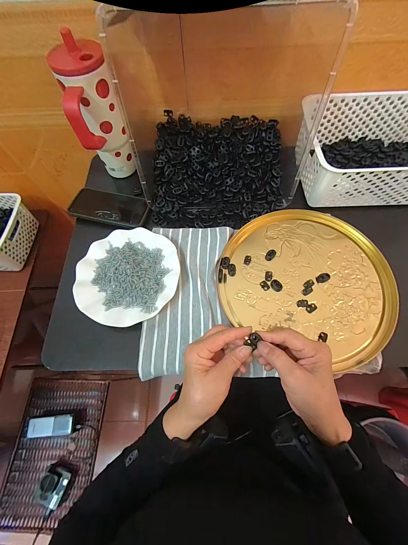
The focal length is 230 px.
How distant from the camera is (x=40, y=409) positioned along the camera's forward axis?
2.412ft

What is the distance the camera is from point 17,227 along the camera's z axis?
0.658 meters

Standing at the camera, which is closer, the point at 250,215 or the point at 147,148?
the point at 250,215

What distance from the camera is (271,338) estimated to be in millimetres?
299

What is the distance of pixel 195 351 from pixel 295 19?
0.534 meters

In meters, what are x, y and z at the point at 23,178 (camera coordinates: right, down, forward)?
(-0.512, -0.266, 0.662)

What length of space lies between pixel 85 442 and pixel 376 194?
99.5 cm

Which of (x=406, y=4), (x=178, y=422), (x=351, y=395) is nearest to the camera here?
(x=178, y=422)

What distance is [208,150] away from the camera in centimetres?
48.8

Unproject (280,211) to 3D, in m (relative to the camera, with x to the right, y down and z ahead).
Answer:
(0.156, -0.124, 0.474)

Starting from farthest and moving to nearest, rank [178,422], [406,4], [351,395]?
[351,395]
[406,4]
[178,422]

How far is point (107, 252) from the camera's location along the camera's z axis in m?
0.444

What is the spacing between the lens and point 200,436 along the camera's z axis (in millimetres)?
313

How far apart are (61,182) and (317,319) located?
0.732m

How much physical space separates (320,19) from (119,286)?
1.769 feet

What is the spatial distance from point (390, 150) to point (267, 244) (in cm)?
37.3

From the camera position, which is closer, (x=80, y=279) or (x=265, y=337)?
(x=265, y=337)

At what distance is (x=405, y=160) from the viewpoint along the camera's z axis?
51.8cm

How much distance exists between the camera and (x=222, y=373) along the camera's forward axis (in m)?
0.284

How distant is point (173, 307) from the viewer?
1.347ft

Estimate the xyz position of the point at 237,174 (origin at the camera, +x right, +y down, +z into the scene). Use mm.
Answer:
(69, -201, 481)

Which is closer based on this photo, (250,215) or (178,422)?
(178,422)

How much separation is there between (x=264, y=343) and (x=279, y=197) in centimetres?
31.9
